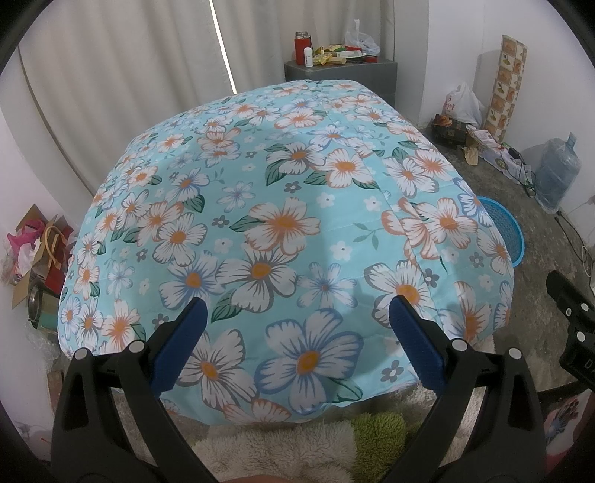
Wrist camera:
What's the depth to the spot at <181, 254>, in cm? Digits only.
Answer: 18.4
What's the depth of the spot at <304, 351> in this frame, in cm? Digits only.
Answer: 13.0
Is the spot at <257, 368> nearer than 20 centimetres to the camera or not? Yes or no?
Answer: Yes
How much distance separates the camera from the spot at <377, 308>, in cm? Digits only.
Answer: 14.0
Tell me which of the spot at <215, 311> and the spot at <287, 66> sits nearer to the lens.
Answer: spot at <215, 311>
